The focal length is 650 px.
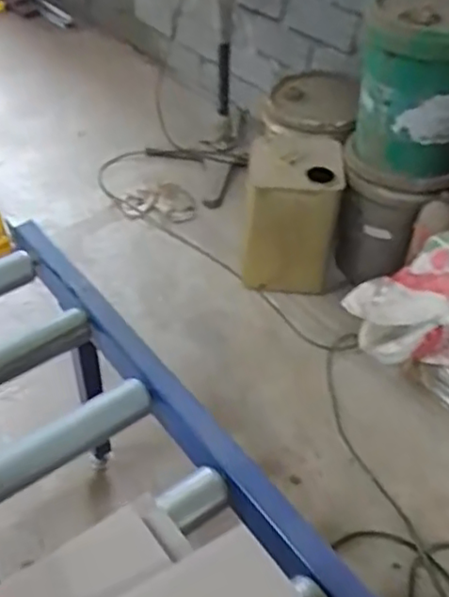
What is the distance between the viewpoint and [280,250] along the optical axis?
5.713ft

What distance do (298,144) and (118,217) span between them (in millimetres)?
673

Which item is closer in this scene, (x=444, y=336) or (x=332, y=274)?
(x=444, y=336)

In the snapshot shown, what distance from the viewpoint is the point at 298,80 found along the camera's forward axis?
6.434 feet

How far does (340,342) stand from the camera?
1.697m

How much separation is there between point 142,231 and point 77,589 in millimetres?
1504

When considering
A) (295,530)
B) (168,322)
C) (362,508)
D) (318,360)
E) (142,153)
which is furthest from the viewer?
(142,153)

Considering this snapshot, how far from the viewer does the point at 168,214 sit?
210.9 cm

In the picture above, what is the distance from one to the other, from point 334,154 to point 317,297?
1.267 feet

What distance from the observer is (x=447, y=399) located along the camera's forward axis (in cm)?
141.5

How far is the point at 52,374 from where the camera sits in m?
1.598

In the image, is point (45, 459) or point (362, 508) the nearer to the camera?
point (45, 459)

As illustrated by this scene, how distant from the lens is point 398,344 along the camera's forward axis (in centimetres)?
137.1

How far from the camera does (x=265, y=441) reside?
1.542 meters

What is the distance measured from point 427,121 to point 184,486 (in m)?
1.077

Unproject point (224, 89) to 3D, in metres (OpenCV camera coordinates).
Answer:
(-0.003, -0.717, 2.234)

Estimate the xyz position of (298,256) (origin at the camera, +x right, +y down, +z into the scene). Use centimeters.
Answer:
(19.7, -11.4, 176.6)

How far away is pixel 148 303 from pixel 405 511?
35.51 inches

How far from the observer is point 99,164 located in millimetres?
2197

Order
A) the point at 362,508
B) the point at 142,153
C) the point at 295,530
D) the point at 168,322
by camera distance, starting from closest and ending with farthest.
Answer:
the point at 295,530, the point at 362,508, the point at 168,322, the point at 142,153

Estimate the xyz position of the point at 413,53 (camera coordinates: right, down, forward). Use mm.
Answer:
(408, -534, 1450)

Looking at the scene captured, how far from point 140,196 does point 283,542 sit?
4.928 feet

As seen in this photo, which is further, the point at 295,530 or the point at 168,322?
the point at 168,322
